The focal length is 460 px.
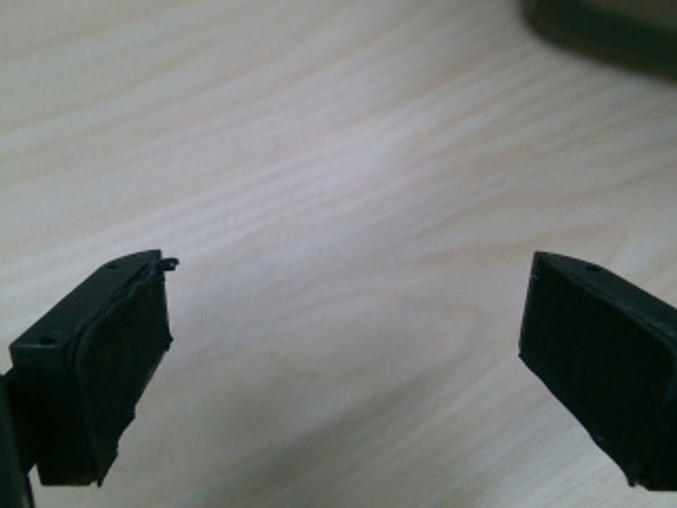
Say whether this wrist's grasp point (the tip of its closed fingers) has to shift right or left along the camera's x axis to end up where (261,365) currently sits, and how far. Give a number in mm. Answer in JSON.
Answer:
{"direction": "left", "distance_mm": 24}

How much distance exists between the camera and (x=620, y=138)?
17.2 cm

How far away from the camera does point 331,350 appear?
135 mm

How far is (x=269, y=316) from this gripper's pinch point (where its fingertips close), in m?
0.034

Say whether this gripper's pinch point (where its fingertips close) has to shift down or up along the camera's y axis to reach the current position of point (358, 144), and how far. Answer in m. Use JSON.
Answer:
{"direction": "up", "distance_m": 0.046}

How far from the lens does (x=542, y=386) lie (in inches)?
5.31

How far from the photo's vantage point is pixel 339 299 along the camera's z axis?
141 millimetres

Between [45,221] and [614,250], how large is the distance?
0.611 ft

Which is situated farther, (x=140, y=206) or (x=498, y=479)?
(x=140, y=206)

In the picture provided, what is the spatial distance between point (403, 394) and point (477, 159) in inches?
3.38

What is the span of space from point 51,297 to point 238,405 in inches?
2.65

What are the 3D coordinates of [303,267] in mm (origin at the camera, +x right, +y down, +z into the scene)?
(-11, 4, 144)

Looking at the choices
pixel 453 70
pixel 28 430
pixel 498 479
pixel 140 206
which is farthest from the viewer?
pixel 453 70

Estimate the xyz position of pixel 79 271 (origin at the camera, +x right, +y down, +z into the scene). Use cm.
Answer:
(-8.2, 0.6, 13.9)

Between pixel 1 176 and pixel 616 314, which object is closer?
pixel 616 314

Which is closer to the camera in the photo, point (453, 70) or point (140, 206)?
point (140, 206)

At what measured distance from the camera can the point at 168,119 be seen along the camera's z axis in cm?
16.4

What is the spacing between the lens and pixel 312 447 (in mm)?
124

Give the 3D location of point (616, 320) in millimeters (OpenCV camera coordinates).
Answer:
(41, 10, 71)

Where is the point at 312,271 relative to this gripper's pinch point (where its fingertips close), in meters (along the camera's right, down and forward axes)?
(-0.010, -0.002, 0.030)

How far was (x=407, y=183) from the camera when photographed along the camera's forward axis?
0.523 feet

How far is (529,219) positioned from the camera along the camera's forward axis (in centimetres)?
15.7

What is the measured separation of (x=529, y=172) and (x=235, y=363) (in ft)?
0.386

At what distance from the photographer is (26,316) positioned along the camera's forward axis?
0.132 meters

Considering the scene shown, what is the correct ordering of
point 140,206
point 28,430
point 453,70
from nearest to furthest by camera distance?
point 28,430 < point 140,206 < point 453,70

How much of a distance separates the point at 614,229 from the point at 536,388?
0.203ft

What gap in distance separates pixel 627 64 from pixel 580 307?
0.510ft
